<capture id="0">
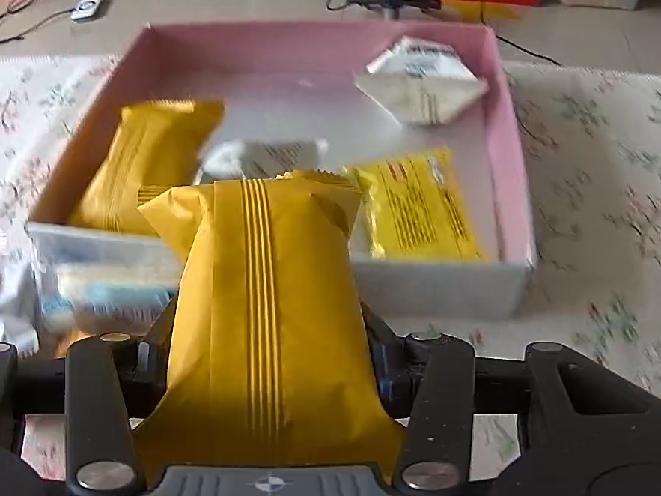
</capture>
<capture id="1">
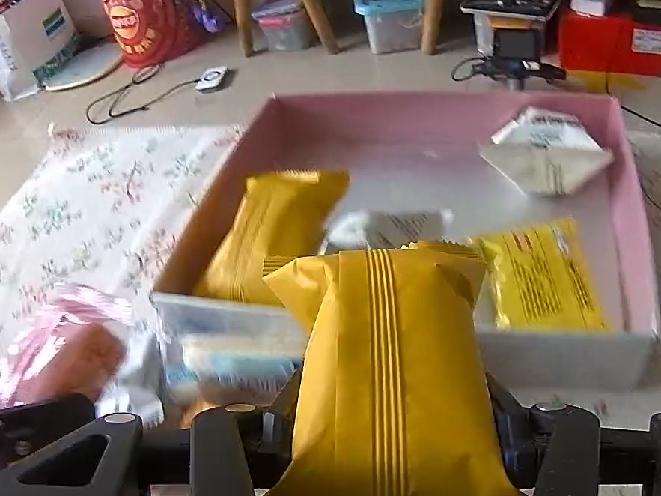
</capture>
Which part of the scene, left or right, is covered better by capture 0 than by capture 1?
Right
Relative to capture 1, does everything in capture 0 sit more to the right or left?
Left
